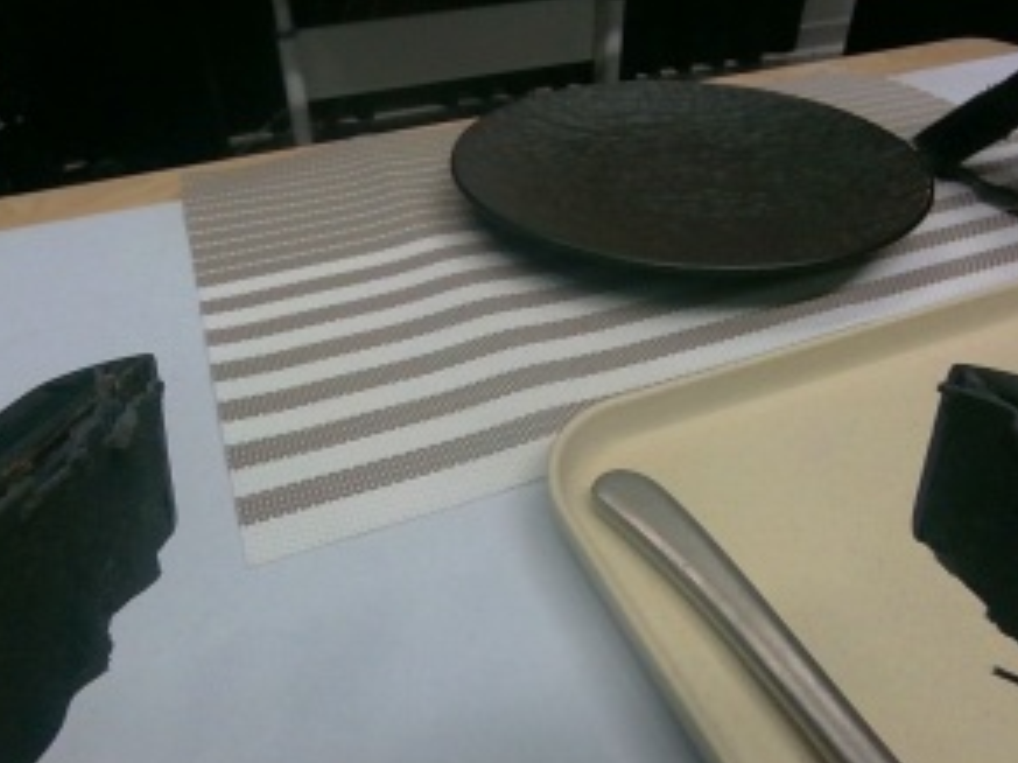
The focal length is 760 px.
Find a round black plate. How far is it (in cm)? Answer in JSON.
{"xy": [676, 176], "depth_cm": 36.2}
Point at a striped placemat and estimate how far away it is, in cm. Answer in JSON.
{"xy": [414, 351], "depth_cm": 26.9}
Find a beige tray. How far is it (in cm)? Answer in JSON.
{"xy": [785, 439], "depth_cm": 22.3}
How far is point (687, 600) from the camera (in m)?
0.180
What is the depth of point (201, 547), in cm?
20.2
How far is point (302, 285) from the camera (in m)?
0.309
